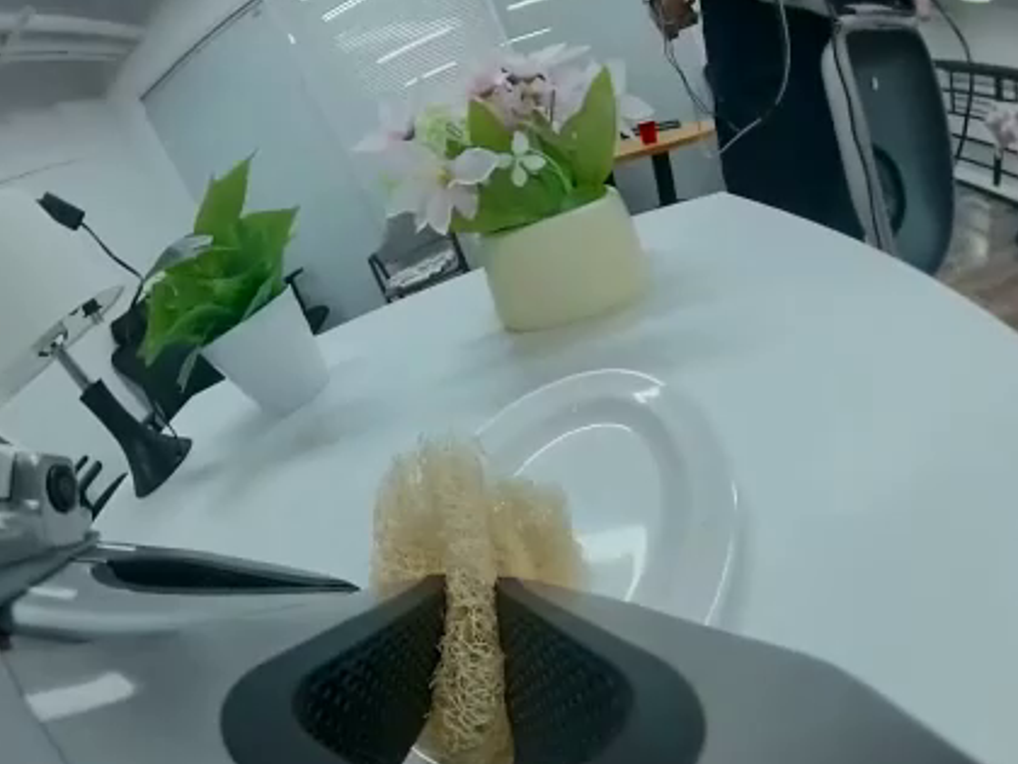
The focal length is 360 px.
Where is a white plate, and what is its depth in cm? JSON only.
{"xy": [643, 471], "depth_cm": 13.9}
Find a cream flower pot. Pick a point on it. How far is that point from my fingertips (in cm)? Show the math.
Where the fingertips would meet: at (459, 573), depth ≈ 10.7 cm
Cream flower pot: at (568, 268), depth ≈ 23.5 cm
Ahead = object depth - fingertip depth = 23.5 - 10.7 = 12.8 cm
Right of the fingertips ≈ 6.5 cm
Down from the fingertips ≈ -14.3 cm
Total distance = √(ahead² + right² + down²) = √(12.8² + 6.5² + (-14.3)²) = 20.3 cm
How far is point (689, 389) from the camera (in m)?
0.167
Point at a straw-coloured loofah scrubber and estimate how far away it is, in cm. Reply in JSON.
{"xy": [444, 517], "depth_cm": 11.2}
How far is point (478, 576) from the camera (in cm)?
10.1
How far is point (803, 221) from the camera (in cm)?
25.2
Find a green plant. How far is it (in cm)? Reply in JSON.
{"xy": [219, 289], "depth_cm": 24.6}
